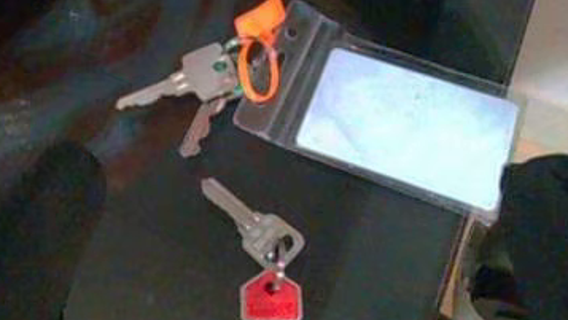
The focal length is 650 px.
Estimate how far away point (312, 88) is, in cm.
27.6
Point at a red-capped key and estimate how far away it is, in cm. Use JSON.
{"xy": [271, 298], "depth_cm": 23.6}
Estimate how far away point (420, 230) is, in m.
0.255
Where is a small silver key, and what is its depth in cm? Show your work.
Pixel: (207, 75)
Edges: (119, 108), (232, 62)
Apparent size = √((232 − 119)² + (108 − 62)²) = 122 px
True size ≈ 5.3 cm
Depth = focal length × true size ÷ apparent size = 650 × 5.3 ÷ 122 = 28.2 cm
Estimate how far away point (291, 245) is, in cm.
24.9
